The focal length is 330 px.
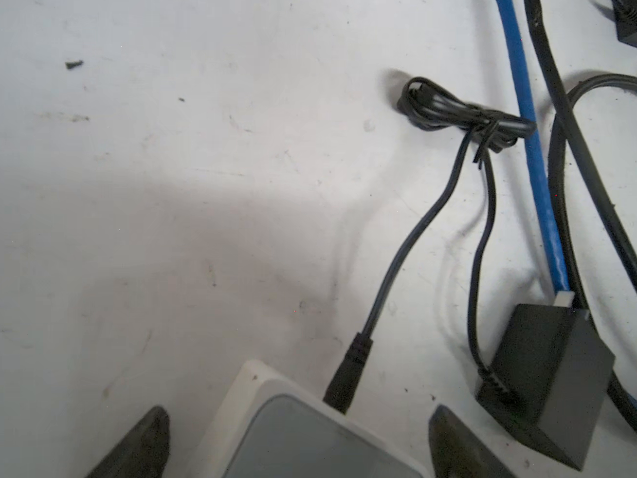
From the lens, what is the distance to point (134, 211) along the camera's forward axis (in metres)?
0.096

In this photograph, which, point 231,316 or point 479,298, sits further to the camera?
point 479,298

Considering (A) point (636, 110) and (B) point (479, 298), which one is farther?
(A) point (636, 110)

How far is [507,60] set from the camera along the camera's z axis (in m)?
0.177

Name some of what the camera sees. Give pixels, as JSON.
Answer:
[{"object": "small white switch", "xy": [313, 466]}, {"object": "black power lead", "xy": [347, 378]}]

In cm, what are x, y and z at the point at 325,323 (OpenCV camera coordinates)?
(0.2, 2.8, 11.9)

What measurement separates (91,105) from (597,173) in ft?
0.741

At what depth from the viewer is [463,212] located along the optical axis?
152 millimetres

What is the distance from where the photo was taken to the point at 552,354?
0.137 meters

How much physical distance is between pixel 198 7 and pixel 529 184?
0.169 m

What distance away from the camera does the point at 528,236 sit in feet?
0.556

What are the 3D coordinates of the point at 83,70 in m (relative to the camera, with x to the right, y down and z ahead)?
(-0.071, -0.047, 0.093)

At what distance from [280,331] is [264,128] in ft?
0.220

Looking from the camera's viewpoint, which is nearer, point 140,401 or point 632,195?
point 140,401

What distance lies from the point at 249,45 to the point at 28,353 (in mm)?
112

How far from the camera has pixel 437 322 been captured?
0.141 meters

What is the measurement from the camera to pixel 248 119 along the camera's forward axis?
11.4 centimetres

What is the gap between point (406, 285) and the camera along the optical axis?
135mm
